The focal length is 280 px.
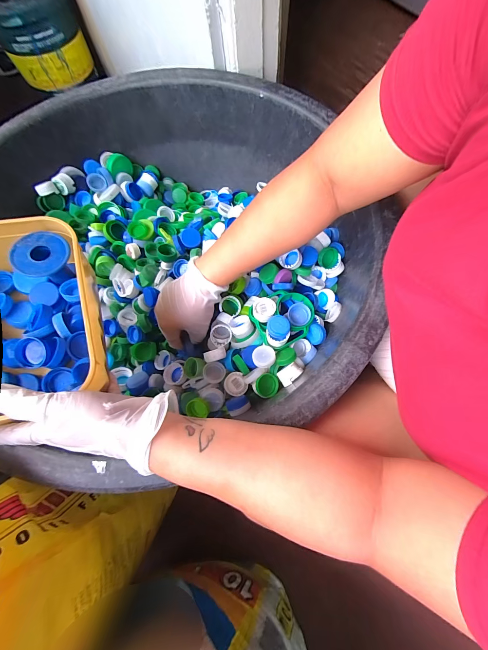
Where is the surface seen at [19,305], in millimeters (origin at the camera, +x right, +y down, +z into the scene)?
(-245, -20, 320)

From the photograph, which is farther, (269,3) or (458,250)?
(269,3)

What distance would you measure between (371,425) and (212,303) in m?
0.246

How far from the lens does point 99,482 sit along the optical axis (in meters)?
0.261

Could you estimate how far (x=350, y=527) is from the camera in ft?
0.617

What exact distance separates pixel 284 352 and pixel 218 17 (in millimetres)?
542

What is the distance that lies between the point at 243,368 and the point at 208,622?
0.328 meters

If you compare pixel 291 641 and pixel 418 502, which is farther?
pixel 291 641

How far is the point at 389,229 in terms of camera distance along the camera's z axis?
13.27 inches

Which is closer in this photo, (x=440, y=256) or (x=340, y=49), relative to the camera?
(x=440, y=256)

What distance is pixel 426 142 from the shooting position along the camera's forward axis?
0.677 ft

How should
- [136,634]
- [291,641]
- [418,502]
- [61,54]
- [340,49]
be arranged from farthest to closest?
[340,49], [61,54], [291,641], [136,634], [418,502]

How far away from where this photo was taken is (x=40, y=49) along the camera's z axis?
1049 mm

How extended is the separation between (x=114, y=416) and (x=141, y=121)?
567 mm

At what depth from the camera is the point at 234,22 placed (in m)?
0.472

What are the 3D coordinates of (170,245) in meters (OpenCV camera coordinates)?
(-0.118, -0.129, 0.470)

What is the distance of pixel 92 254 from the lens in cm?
49.5

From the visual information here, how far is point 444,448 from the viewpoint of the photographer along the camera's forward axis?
194mm

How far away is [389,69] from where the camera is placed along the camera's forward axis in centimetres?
21.1

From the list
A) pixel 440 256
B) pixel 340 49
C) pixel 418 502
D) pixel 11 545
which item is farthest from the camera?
pixel 340 49

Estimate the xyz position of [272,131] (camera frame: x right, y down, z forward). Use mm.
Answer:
(54, -343, 506)

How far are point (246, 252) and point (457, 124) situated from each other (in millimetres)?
214

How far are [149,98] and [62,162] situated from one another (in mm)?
197
